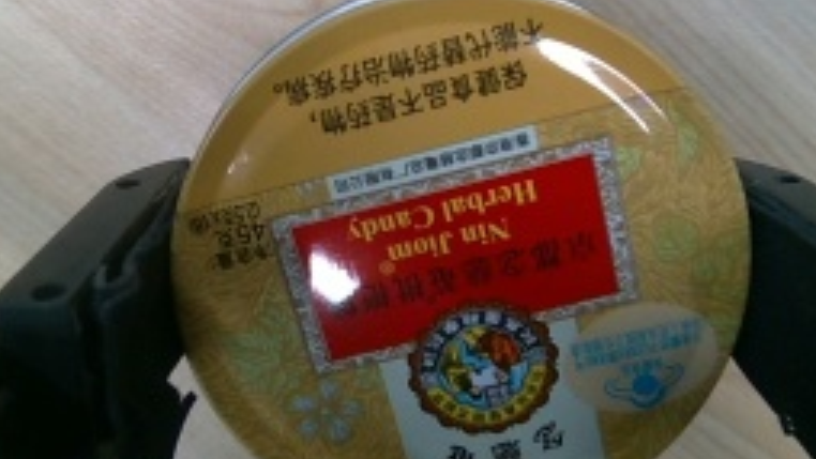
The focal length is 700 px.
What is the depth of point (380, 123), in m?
0.075
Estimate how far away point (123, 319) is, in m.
0.069
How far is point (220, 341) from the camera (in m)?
0.079
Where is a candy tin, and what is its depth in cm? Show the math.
Pixel: (461, 242)
Edge pixels: (175, 255), (746, 255)
Span in the image = 746 − 175 = 571 px
Actual span ≈ 6.5 cm
Depth = focal length × actual span / span in the image = 700 × 6.5 / 571 = 8.0 cm
